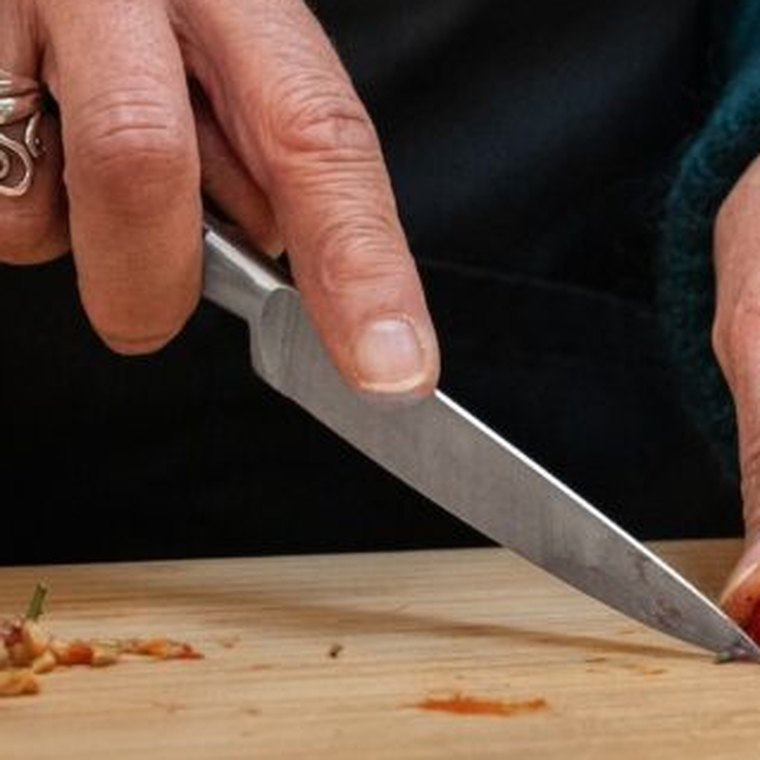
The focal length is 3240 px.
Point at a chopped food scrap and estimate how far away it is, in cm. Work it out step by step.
Location: (477, 706)
Edges: (418, 704), (544, 708)
Apparent size = √((544 - 418)² + (708 - 704)²) = 126 px
Physical size ≈ 2.0 cm
Depth = focal length · physical size / apparent size = 3240 · 2.0 / 126 = 51.4 cm
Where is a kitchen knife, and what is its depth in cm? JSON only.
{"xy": [461, 463], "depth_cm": 56.2}
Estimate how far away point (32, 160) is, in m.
0.531
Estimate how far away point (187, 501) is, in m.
0.695
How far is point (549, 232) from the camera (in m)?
0.722
